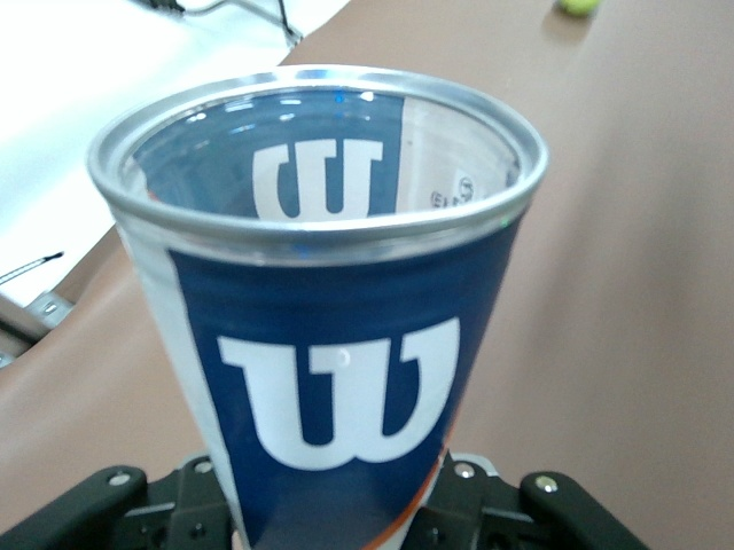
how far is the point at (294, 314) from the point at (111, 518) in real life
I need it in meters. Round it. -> 0.08 meters.
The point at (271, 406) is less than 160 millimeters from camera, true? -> Yes.
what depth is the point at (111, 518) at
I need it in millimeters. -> 102 millimeters.
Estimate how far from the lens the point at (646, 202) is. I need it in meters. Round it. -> 0.50 meters.
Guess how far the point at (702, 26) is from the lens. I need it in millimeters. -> 663 millimeters.
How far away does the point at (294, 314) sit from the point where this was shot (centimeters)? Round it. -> 7 centimeters.
